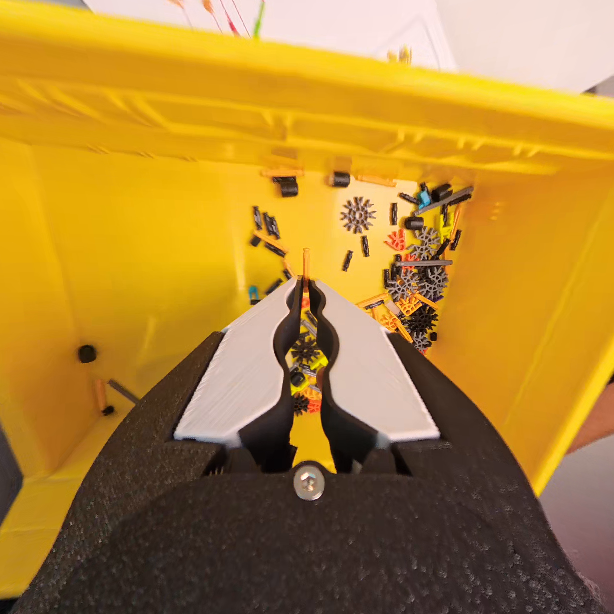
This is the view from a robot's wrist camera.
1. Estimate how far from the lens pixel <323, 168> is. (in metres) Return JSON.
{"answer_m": 0.152}
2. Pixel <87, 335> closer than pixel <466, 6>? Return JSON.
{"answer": false}
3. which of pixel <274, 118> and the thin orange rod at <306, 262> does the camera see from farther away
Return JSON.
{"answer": "thin orange rod at <306, 262>"}
